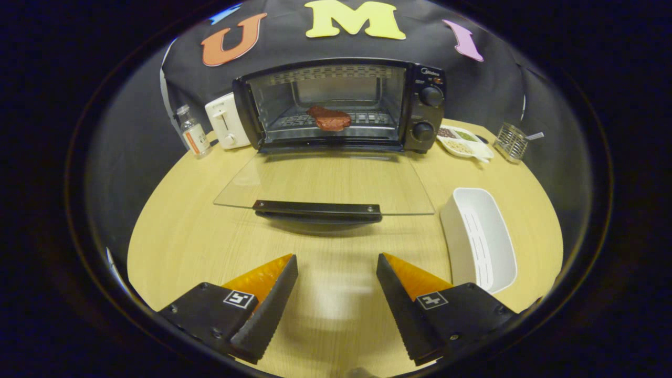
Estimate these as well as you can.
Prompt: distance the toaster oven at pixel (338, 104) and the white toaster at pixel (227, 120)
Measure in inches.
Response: 11.4 inches

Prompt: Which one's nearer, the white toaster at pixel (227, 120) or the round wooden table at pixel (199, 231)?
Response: the round wooden table

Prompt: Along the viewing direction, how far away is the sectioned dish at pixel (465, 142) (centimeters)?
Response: 31.4 centimeters

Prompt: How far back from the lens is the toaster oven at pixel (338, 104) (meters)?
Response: 0.399 meters

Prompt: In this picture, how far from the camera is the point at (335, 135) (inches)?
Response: 11.1 inches

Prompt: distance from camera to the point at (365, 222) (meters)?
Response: 0.163 meters

